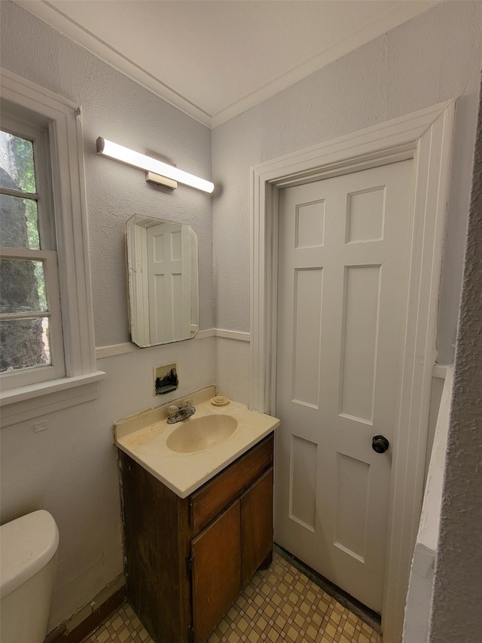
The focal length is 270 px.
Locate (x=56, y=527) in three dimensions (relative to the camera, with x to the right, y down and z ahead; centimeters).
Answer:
(-62, 69, 92)

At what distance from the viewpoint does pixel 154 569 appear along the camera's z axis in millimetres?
1083

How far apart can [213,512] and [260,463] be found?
1.08 feet

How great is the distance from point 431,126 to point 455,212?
0.30 m

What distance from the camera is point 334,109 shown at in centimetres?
110

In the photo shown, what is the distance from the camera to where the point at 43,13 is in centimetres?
90

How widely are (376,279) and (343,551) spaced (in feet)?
4.22

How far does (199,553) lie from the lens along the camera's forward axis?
39.6 inches

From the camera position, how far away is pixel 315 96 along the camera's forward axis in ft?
3.73

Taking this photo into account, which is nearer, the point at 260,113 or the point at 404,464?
the point at 404,464

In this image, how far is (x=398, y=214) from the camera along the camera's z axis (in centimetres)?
105

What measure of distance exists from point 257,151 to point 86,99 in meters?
0.73

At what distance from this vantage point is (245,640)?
113cm

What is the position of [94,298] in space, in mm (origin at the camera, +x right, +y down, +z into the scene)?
(-600, -96, 1119)

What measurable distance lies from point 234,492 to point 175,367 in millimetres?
642

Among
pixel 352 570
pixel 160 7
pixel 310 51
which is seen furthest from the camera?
pixel 352 570

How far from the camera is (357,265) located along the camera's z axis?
116 cm

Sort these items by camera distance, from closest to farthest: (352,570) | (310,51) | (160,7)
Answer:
(160,7) < (310,51) < (352,570)

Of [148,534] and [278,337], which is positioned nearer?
[148,534]

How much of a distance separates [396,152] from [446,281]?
505 mm

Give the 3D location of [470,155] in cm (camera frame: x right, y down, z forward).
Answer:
(71, -52, 85)

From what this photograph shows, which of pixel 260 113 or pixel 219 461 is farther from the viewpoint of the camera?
pixel 260 113

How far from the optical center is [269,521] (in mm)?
1394
